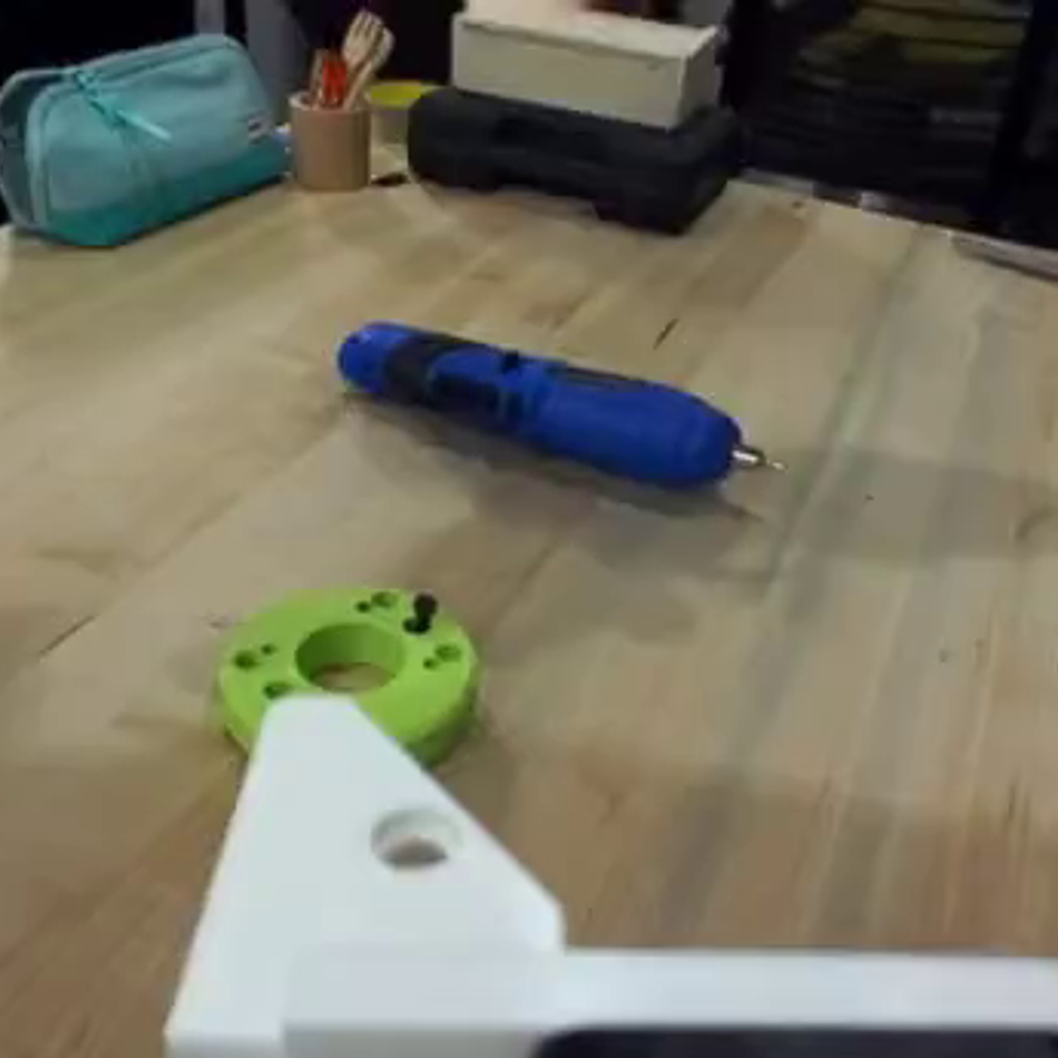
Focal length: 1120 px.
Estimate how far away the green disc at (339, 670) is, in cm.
38.2
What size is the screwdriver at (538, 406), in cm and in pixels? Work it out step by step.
True size ≈ 22.3 cm
Endpoints: (340, 361), (773, 460)
Size in pixels = √((773 − 340)² + (460 − 361)²) = 444 px
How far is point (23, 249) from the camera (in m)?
0.688
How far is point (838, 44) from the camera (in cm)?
208.4
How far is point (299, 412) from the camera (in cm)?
55.8
